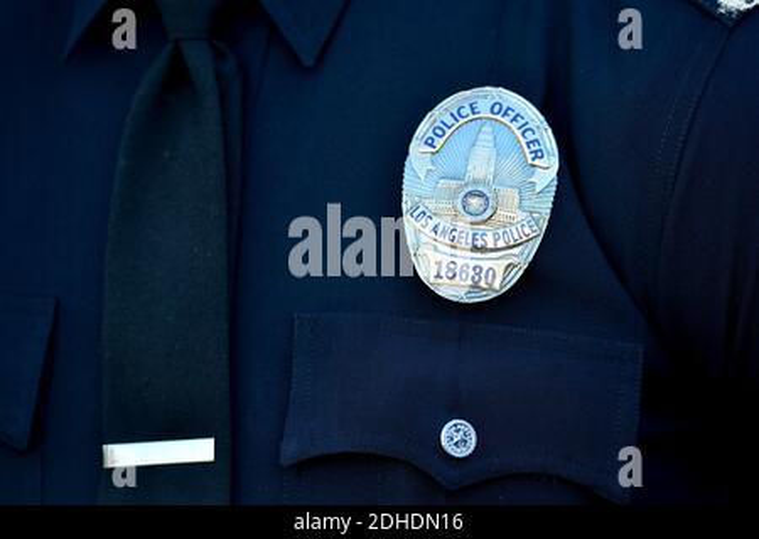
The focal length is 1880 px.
Tell me how wide the police officer badge at (478, 192) is. Report lengths in m. Digits only.
0.053
I need the length of the police officer badge at (478, 192). Report lengths in m. Digits only.
0.077
What distance is there between the police officer badge at (478, 192) and the shirt pocket at (442, 381), in m? Digits only.
0.068
i need the depth for the shirt pocket at (442, 381)
Report lengths in m. Digits only.
0.667
